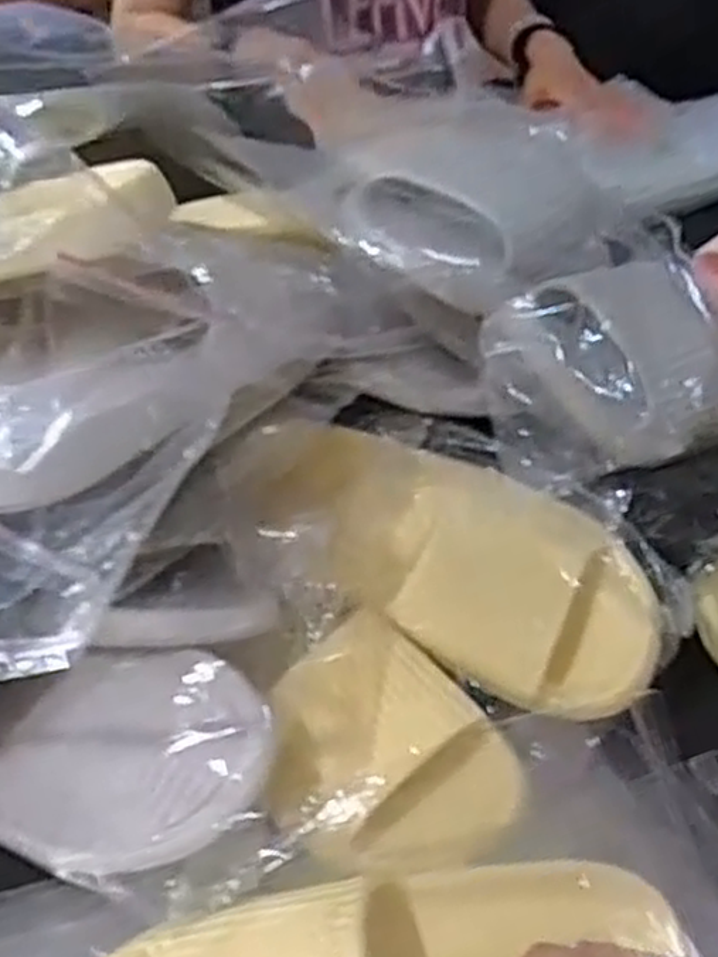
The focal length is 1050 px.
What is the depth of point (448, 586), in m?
0.49
